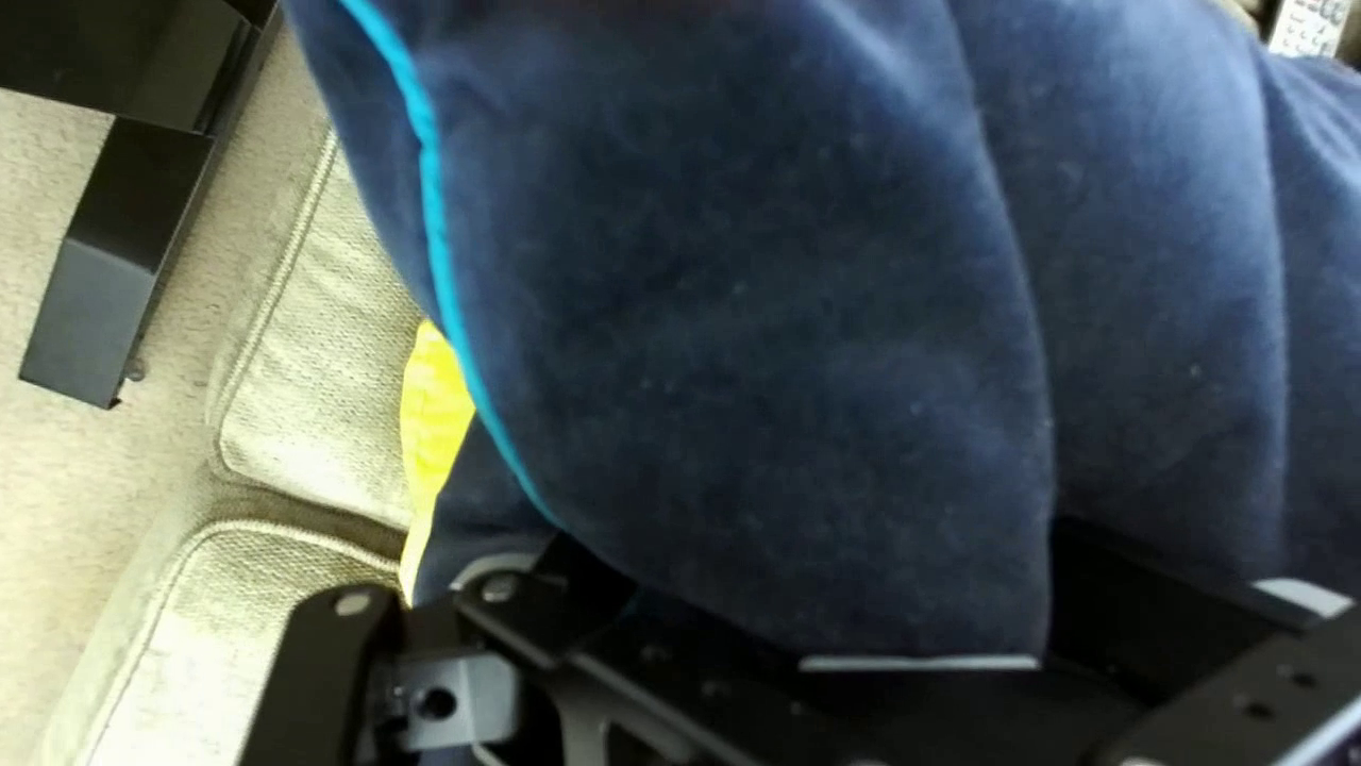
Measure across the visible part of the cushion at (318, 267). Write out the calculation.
Physical span ~ 20.7 cm
Edges: (306, 499), (326, 141)
Span in pixels = sqrt((326 - 306)**2 + (499 - 141)**2) = 359 px
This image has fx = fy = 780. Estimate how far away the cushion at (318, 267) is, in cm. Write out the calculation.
Distance = focal length * physical span / span in pixels = 780 * 20.7 / 359 = 45.0 cm
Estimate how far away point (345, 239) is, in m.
0.441
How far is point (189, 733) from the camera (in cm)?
44.9
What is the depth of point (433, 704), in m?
0.092
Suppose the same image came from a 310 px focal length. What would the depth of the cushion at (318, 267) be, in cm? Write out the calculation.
Distance = focal length * physical span / span in pixels = 310 * 20.7 / 359 = 17.9 cm
